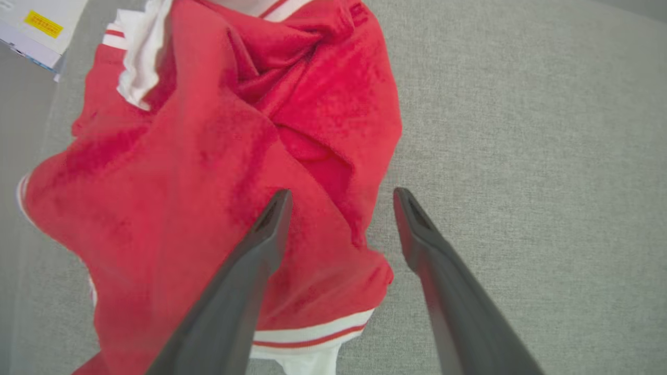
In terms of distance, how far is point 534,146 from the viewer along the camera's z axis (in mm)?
170

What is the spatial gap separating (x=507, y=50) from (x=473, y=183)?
0.105m

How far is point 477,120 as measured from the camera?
0.167m

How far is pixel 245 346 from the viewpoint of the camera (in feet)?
0.212

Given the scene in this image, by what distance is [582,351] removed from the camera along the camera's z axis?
0.160 m

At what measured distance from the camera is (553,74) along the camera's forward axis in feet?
0.593

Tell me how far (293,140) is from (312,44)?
0.056 m

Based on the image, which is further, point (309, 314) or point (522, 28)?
point (522, 28)

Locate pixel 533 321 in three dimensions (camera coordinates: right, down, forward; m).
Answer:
(0.130, 0.092, 0.157)

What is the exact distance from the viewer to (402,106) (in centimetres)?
16.4

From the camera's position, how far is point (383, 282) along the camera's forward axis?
12.7 cm

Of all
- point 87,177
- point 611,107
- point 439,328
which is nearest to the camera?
point 439,328

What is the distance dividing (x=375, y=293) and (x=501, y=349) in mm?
78

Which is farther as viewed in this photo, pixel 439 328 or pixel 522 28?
pixel 522 28

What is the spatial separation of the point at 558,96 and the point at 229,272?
9.35 inches

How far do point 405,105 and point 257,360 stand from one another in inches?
6.92

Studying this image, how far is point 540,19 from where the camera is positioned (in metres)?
0.189

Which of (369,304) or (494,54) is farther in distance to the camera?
(494,54)

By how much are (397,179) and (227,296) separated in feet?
0.388

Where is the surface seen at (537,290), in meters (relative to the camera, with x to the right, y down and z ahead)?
(0.133, 0.072, 0.159)

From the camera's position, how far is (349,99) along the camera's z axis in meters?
0.143

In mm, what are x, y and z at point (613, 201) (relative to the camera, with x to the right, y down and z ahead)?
(202, 16, 172)

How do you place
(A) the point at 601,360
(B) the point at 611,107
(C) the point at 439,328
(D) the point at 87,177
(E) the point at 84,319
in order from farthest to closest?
(B) the point at 611,107 > (A) the point at 601,360 > (E) the point at 84,319 > (D) the point at 87,177 > (C) the point at 439,328
